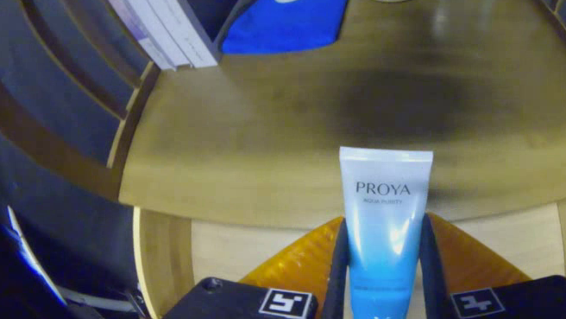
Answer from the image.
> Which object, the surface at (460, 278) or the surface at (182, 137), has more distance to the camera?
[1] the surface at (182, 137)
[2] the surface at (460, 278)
1
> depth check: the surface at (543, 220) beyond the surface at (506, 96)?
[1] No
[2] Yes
2
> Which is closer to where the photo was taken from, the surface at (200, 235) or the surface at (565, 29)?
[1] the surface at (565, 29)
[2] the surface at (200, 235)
1
